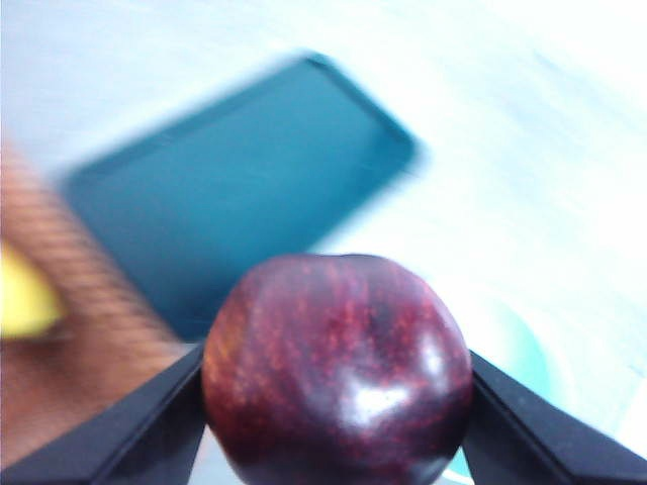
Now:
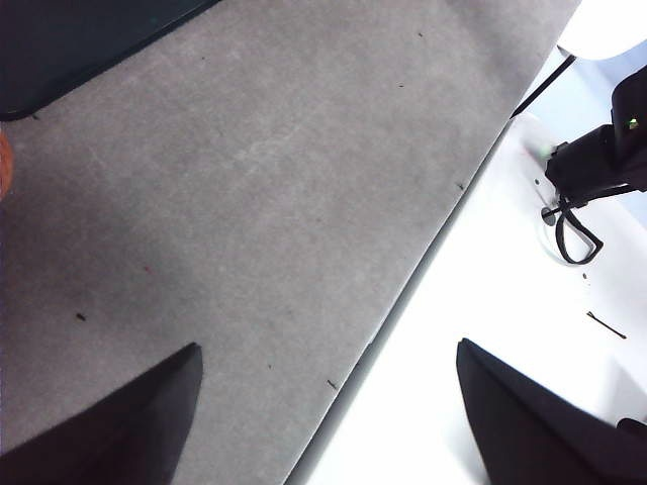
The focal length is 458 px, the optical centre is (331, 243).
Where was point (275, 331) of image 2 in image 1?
out of view
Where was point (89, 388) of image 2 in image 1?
out of view
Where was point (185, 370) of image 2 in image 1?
on the gripper
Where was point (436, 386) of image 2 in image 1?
out of view
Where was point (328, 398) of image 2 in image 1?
out of view
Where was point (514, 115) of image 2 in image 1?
out of view
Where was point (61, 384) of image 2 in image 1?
out of view
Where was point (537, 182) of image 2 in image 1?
out of view
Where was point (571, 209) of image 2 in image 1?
out of view
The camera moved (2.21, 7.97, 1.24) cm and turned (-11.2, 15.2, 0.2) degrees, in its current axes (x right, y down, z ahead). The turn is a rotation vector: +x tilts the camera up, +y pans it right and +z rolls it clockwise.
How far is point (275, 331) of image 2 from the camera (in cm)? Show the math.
Match in image 1: out of view, so can't triangulate
Estimated depth: about 30.2 cm
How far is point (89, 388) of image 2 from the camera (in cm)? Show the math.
Match in image 1: out of view, so can't triangulate
Estimated depth: about 24.6 cm
